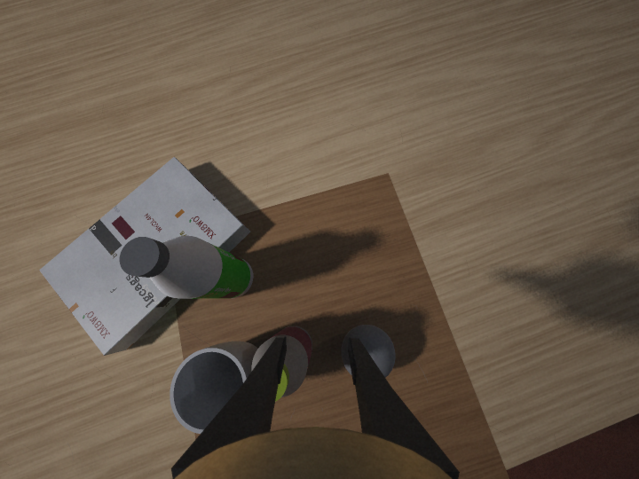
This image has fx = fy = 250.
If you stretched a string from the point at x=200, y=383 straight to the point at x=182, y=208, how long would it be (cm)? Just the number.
23.3
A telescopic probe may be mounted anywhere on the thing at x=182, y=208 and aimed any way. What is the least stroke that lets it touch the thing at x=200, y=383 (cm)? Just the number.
10.0
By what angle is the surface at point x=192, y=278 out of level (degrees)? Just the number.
65
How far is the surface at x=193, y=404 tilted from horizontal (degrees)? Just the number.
88
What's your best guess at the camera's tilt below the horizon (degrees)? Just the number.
77
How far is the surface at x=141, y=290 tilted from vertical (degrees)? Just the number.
90
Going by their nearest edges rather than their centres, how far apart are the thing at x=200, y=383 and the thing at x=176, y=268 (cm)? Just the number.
5.1
